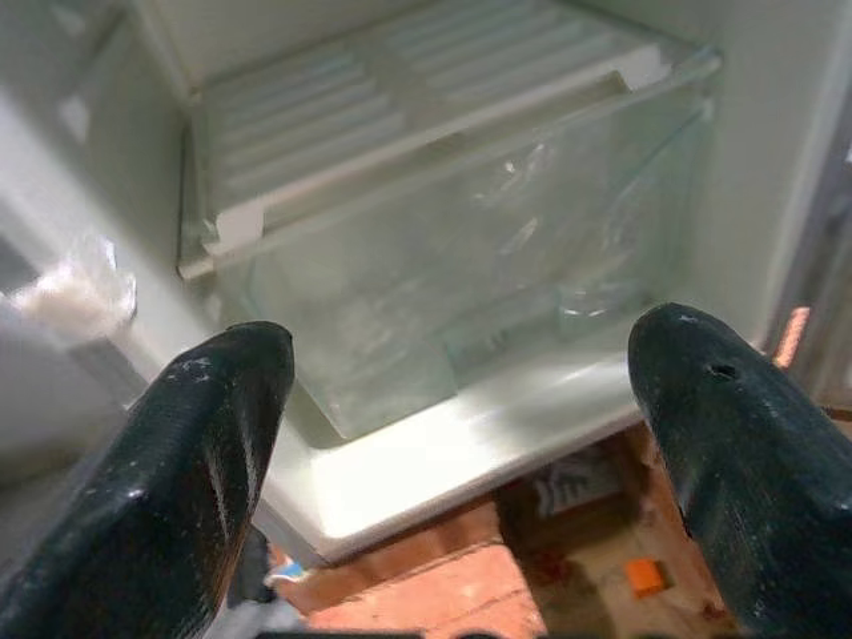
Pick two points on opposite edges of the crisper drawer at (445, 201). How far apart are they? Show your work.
Actual span ≈ 35.4 cm
Edge pixels: (217, 287), (706, 105)
Apparent span = √((706 − 217)² + (287 − 105)²) = 522 px
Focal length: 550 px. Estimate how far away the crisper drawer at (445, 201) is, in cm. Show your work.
Depth = focal length × actual span ÷ apparent span = 550 × 35.4 ÷ 522 = 37.3 cm
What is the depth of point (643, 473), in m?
0.55
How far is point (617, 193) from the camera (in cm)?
41.0
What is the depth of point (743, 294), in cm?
43.9
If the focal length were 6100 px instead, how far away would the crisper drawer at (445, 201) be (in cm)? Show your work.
Depth = focal length × actual span ÷ apparent span = 6100 × 35.4 ÷ 522 = 413.7 cm
